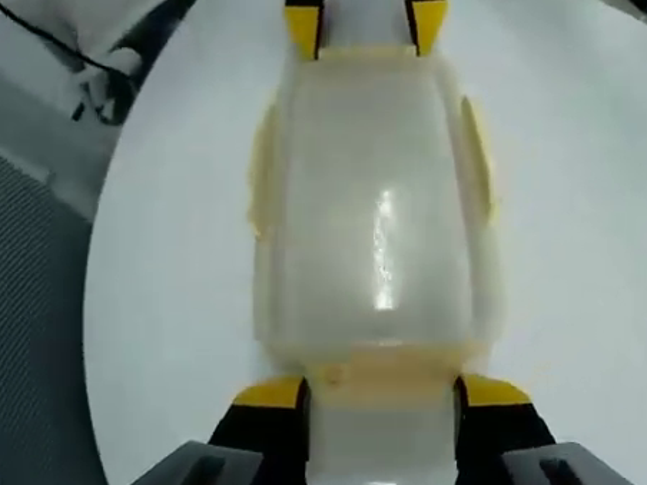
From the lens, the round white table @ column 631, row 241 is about 11.2 cm away.
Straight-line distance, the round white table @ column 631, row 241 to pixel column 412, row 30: 19.1 cm.
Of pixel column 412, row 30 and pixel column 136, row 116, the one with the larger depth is pixel column 136, row 116.
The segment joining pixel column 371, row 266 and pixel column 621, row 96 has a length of 26.6 cm.
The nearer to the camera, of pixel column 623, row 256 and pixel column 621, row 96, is pixel column 623, row 256.
